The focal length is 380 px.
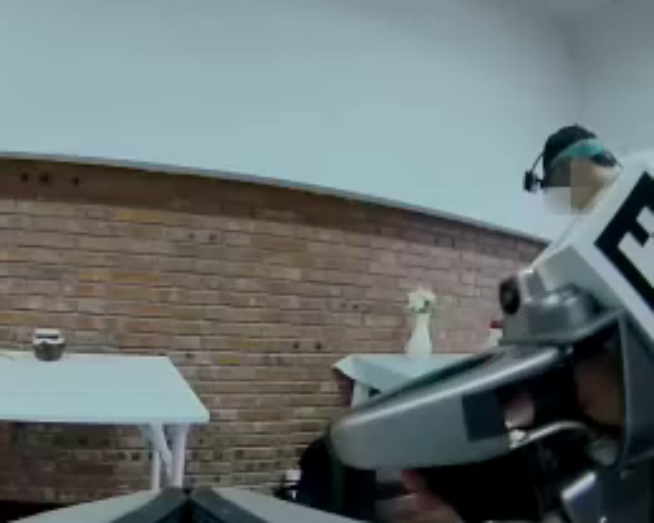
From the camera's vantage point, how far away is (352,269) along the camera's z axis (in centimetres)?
174.7

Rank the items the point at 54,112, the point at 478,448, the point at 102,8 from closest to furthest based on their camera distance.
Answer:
the point at 478,448 → the point at 54,112 → the point at 102,8

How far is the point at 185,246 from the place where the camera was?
1369mm

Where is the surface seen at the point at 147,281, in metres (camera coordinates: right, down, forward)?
(-0.647, 0.067, 1.287)

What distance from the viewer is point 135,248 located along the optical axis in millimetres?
1269

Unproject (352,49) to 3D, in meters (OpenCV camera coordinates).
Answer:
(0.153, -0.948, 1.687)

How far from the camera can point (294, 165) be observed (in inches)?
58.52

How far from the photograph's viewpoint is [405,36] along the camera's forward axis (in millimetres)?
1866

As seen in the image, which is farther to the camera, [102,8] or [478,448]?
[102,8]

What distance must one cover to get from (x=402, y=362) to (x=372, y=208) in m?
0.698

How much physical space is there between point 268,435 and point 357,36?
71.44 inches

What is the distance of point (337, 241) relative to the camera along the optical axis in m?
1.714

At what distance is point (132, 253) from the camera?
1264 millimetres

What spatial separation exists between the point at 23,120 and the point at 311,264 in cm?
123.9

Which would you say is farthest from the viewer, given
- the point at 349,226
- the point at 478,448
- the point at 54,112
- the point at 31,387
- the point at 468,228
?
the point at 468,228

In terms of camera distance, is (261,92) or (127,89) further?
(261,92)

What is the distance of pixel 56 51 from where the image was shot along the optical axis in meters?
1.046

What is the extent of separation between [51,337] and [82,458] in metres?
0.578

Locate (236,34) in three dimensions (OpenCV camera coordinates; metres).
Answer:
(-0.308, -0.916, 1.405)

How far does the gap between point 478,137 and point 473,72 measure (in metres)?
0.389

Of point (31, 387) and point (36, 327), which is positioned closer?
point (31, 387)

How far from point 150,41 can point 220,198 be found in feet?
2.162

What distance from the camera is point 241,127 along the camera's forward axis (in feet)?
4.542
